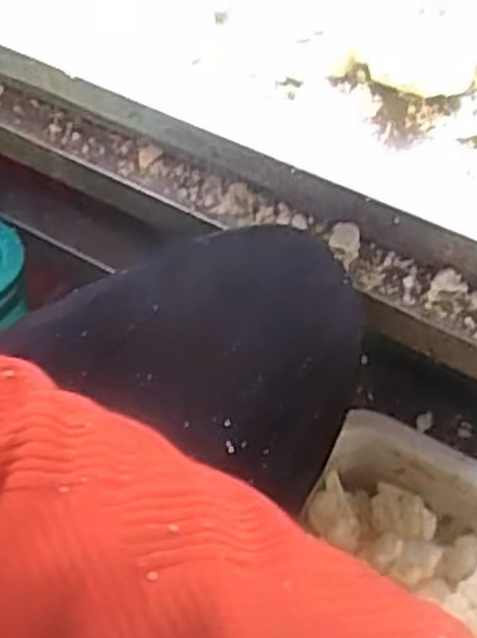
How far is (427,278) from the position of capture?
1.623 ft

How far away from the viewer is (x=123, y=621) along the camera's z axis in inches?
10.03

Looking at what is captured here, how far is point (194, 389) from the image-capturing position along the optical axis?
397mm

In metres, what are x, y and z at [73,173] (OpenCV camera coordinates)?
(-0.110, -0.097, 0.573)

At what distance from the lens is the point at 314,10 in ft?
2.160

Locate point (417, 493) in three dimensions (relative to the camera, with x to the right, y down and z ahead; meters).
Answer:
(0.124, 0.120, 0.589)

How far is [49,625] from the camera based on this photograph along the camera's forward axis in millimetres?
257

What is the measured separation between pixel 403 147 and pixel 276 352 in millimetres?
237

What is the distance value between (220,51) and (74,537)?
0.453 m

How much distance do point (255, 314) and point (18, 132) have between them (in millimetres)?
263

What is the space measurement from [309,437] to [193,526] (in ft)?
0.584

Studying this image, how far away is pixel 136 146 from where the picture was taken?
1.812 feet

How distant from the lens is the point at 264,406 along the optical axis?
1.326 feet

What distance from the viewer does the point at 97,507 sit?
0.257 m

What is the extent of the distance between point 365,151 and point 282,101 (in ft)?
0.236

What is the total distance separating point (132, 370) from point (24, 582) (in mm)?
152

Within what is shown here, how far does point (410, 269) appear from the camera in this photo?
498 millimetres

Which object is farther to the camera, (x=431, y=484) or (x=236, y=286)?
(x=431, y=484)

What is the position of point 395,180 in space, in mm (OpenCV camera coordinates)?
(104, -91, 562)
